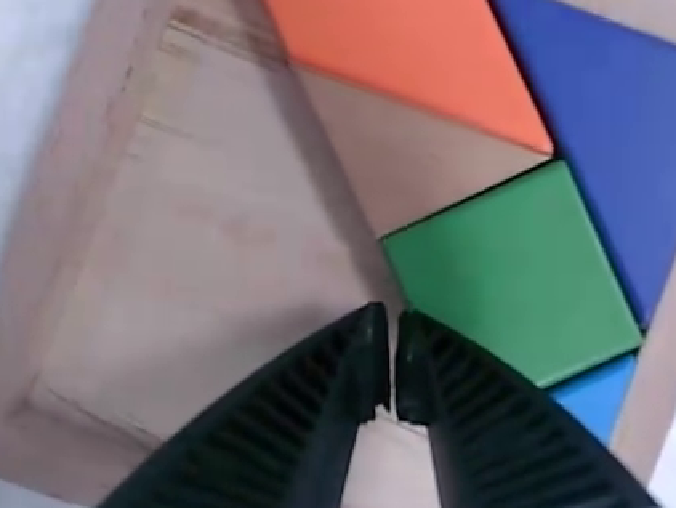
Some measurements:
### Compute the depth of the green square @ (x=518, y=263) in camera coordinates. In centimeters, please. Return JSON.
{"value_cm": 12.5}

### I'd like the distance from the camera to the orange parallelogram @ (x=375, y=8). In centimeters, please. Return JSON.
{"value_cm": 12.4}

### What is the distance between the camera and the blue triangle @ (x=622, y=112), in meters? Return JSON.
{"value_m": 0.121}

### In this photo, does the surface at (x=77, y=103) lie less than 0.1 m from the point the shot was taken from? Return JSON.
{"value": false}

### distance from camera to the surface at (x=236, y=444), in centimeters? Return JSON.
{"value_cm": 9.7}

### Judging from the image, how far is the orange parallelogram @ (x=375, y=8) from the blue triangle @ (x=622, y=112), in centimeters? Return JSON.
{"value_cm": 4.6}

